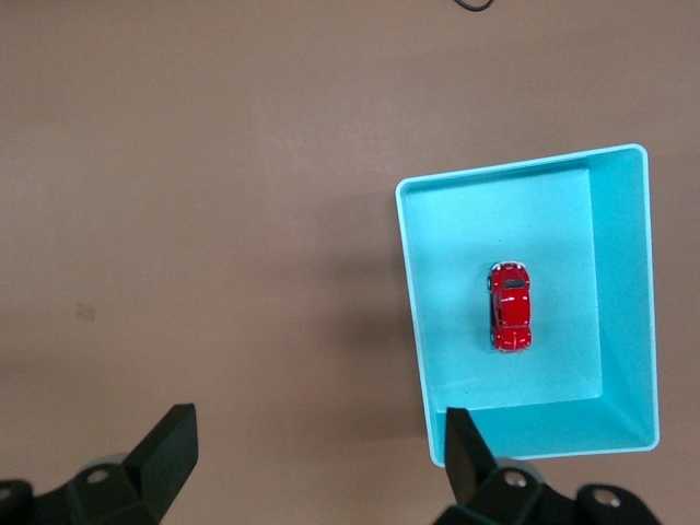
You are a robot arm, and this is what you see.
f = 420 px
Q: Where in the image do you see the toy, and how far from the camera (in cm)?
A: <510, 306>, 49.5 cm
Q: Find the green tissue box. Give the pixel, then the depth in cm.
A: No green tissue box in view, so I can't say.
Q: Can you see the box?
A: yes
